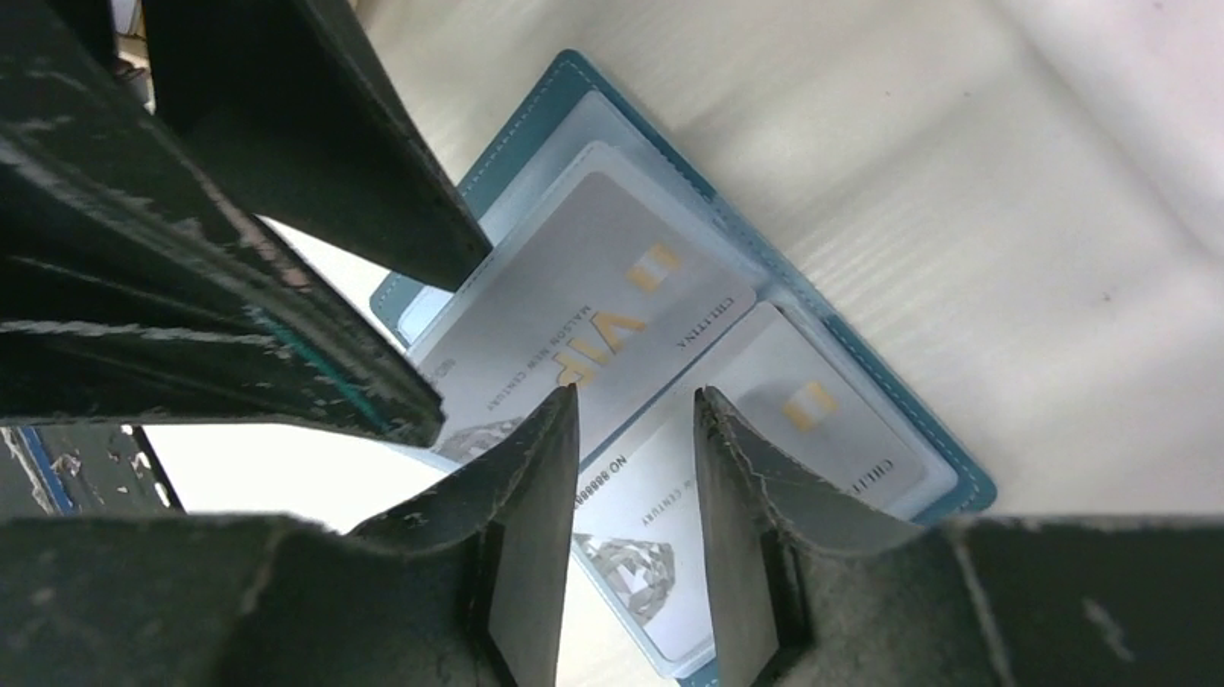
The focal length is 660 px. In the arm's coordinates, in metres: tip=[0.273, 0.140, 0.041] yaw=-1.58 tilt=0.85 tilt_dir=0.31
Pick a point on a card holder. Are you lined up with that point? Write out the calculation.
Card holder: at (575, 125)
Going straight down, the gripper lands at: (664, 382)
Error right in the picture ≈ -0.027 m
Error up in the picture ≈ 0.068 m
Picture right, in the arm's axes = (cos(yaw), sin(yaw)) = (cos(-1.58), sin(-1.58)) = (-0.009, -1.000)
Picture up, in the arm's axes = (-sin(yaw), cos(yaw)) = (1.000, -0.009)
Move = error right × picture right + error up × picture up = -0.027 × (-0.009, -1.000) + 0.068 × (1.000, -0.009) = (0.068, 0.026) m
New position = tip + move = (0.273, 0.140) + (0.068, 0.026) = (0.341, 0.166) m
Length of the move = √(0.068² + 0.026²) = 0.073 m
Lined up (within 0.02 m)? 0.073 ≥ 0.02, so no
